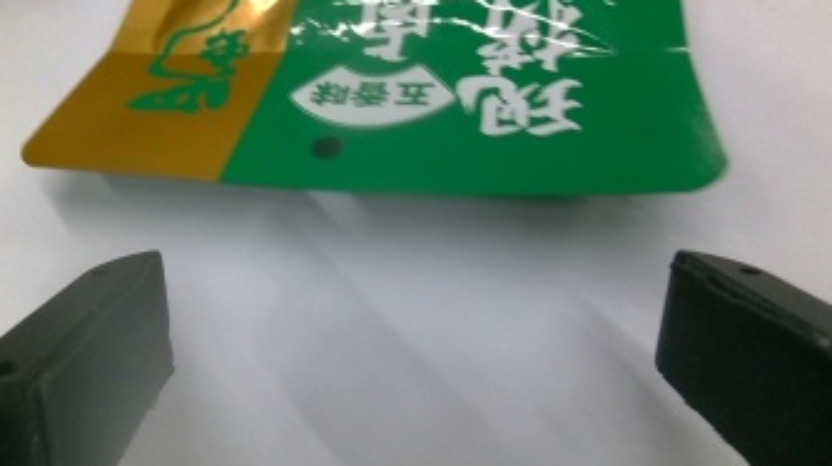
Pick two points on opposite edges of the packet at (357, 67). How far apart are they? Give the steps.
True span ≈ 15.9 cm
Edges: (95, 67), (691, 67)
Span in pixels = 691 - 95 = 596 px
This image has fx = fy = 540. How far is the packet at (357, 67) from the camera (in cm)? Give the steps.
Depth = focal length × true span / span in pixels = 540 × 15.9 / 596 = 14.4 cm
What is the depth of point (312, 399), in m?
0.113
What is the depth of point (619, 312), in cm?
11.2
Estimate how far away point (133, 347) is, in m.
0.081
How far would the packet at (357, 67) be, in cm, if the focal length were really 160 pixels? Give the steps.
Depth = focal length × true span / span in pixels = 160 × 15.9 / 596 = 4.3 cm
